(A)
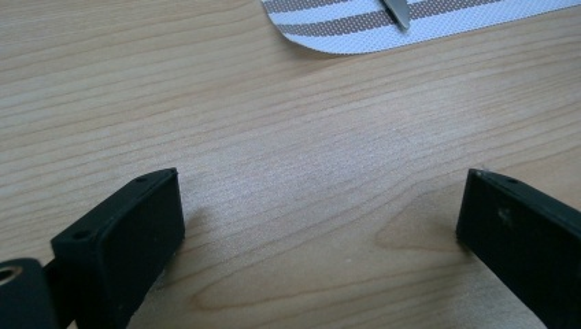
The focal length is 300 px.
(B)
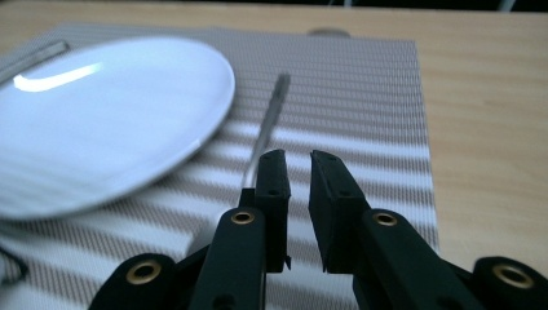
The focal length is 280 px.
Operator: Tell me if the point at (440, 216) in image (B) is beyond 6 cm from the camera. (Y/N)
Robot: Y
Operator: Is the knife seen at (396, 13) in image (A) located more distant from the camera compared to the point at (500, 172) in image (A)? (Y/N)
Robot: Y
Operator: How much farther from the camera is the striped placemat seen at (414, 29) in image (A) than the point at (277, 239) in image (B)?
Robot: 6 cm
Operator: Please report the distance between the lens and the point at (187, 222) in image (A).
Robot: 10 cm
